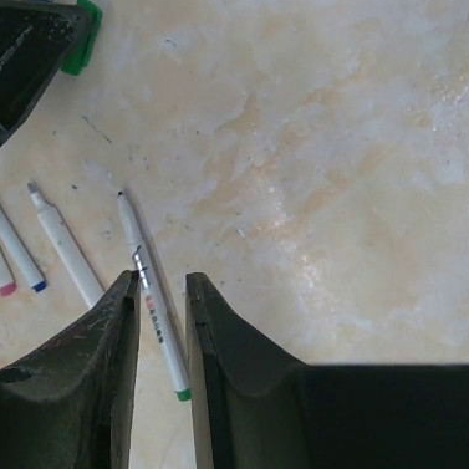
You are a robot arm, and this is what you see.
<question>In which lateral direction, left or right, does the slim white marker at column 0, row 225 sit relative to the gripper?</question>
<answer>For the slim white marker at column 0, row 225, it's left.</answer>
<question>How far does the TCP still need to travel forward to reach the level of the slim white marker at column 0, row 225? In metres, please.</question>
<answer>Still 0.119 m.</answer>
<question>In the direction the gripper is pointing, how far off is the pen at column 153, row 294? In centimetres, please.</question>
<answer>Looks like 7.2 cm.</answer>
